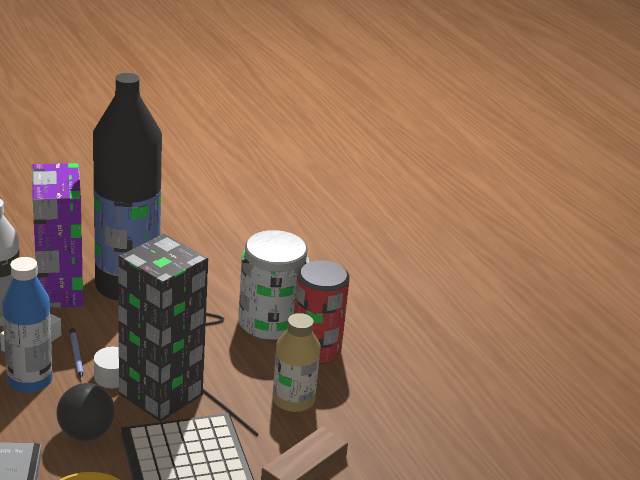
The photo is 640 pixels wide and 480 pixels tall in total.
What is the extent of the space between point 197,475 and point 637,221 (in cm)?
92.4

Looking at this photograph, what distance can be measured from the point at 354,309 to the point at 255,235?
19.0 cm

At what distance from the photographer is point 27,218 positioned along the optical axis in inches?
72.93

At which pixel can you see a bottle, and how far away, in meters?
[27, 329], 1.469 meters

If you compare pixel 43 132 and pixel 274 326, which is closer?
pixel 274 326

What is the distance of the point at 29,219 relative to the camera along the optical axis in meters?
1.850

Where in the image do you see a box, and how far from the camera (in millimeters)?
(58, 232), 1608 millimeters

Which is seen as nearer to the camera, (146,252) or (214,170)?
(146,252)

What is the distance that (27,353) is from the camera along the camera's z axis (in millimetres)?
1487

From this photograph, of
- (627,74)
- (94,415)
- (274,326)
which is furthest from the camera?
(627,74)

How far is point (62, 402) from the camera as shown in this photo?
1426mm

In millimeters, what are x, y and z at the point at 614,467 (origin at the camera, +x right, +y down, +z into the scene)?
(351, 271, 1490)

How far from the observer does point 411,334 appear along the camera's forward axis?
168.4 centimetres

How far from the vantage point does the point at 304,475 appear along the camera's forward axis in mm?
1407

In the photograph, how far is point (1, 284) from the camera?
5.226 ft

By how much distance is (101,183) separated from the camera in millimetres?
1610

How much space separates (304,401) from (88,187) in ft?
1.993

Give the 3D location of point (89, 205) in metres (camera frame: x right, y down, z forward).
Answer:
(-0.350, -0.052, 1.898)

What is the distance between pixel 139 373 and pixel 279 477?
0.711 ft
